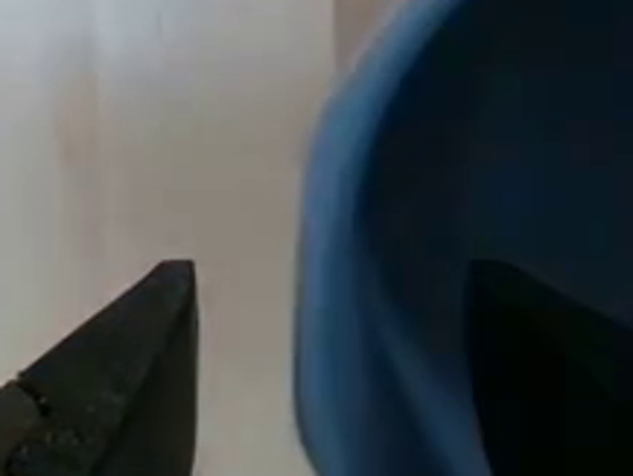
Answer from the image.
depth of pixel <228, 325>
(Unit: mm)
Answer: 192 millimetres
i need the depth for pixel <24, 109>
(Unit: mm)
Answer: 179 millimetres
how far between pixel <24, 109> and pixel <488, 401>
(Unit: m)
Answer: 0.116 metres
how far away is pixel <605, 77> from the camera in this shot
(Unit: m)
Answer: 0.167 metres
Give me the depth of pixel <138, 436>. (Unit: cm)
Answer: 7.1 centimetres
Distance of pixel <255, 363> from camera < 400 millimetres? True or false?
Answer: true
